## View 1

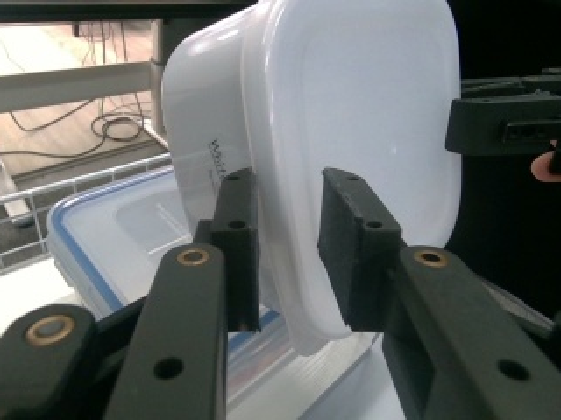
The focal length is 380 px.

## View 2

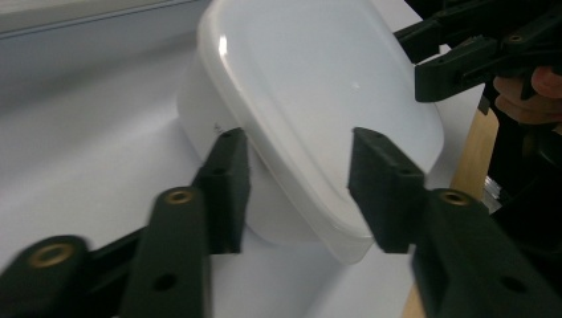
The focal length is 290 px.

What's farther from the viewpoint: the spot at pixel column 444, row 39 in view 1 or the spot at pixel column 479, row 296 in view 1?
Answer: The spot at pixel column 444, row 39 in view 1 is more distant.
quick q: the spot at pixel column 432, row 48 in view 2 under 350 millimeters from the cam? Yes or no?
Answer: yes
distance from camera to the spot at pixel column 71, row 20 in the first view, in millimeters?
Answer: 873 millimeters, roughly.
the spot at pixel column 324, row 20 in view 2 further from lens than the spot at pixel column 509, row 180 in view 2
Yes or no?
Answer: no
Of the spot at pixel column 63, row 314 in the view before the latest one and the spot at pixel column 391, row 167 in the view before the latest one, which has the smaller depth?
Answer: Closer: the spot at pixel column 63, row 314 in the view before the latest one
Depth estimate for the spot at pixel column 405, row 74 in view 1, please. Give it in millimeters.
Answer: The camera is 175 millimeters from the spot at pixel column 405, row 74 in view 1.
